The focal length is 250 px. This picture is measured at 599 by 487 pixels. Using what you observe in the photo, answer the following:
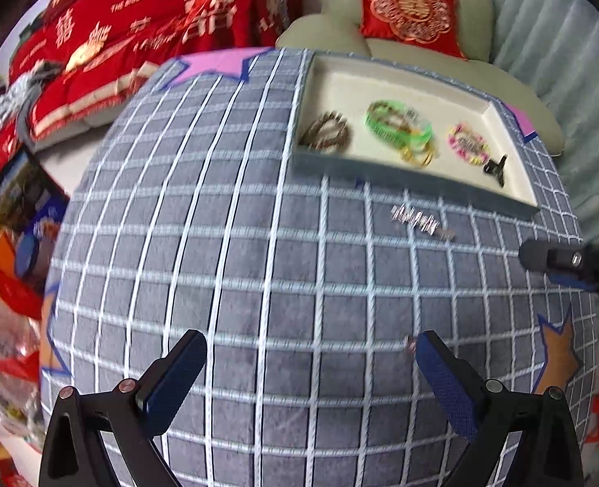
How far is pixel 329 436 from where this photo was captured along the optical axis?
0.142m

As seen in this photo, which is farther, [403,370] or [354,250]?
[354,250]

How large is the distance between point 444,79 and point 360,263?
0.406 m

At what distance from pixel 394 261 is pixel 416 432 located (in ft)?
0.470

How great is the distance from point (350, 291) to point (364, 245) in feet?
0.130

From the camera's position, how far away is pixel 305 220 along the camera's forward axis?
0.207 metres

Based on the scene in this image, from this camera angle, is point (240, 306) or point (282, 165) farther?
point (282, 165)

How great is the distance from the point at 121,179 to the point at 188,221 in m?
0.118

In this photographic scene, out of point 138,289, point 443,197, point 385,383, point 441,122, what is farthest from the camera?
point 441,122

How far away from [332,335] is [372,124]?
207 mm

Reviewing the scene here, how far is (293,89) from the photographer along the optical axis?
282 millimetres

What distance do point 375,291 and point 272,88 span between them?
27.4 cm

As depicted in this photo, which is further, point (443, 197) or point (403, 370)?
point (443, 197)

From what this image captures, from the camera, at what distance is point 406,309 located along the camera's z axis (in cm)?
17.9

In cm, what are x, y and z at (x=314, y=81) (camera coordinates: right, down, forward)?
(1.7, -21.0, 27.7)

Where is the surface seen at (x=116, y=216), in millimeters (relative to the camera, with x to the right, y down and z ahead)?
(-187, -31, 208)

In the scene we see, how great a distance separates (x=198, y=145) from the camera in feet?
0.789

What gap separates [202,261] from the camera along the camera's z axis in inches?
7.53

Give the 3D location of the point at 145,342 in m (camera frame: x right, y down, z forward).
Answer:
(-0.126, 0.077, 0.164)

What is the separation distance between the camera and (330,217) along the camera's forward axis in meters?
0.208

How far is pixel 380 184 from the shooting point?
0.220 metres

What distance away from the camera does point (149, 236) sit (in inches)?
7.86

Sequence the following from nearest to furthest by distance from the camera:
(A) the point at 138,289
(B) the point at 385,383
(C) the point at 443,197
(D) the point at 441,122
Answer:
1. (B) the point at 385,383
2. (A) the point at 138,289
3. (C) the point at 443,197
4. (D) the point at 441,122
